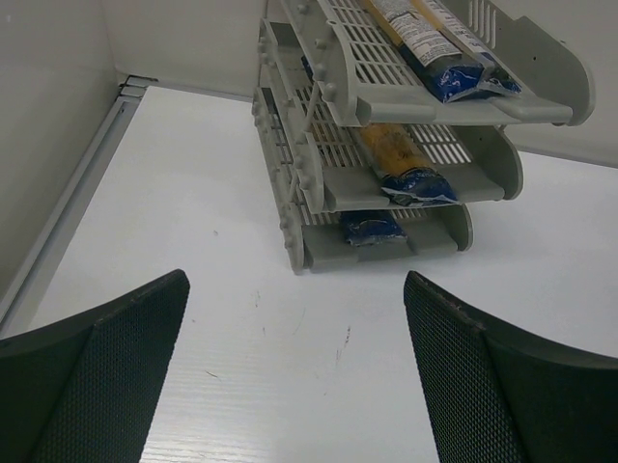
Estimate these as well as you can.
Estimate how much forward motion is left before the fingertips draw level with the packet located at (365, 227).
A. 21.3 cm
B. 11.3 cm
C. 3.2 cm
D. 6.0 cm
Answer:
A. 21.3 cm
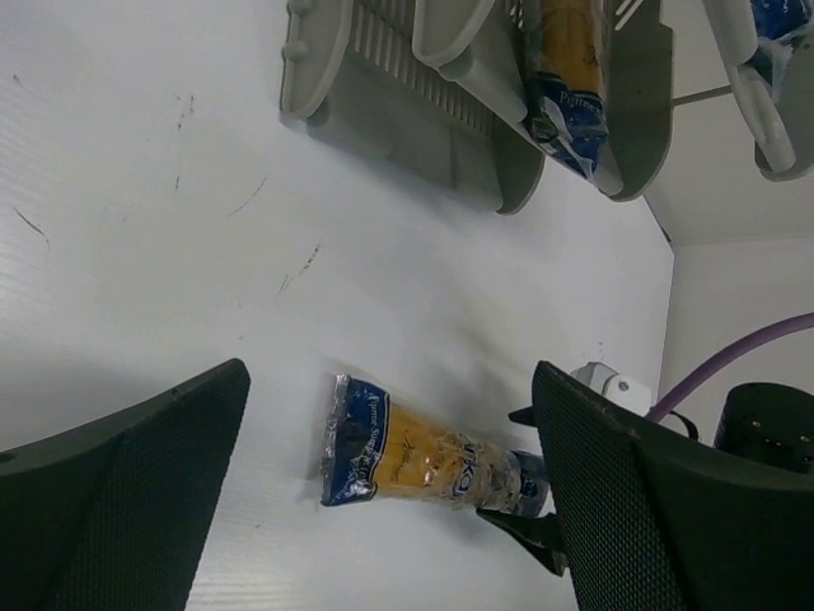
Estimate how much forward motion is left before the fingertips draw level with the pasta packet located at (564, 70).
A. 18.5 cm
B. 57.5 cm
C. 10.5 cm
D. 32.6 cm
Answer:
A. 18.5 cm
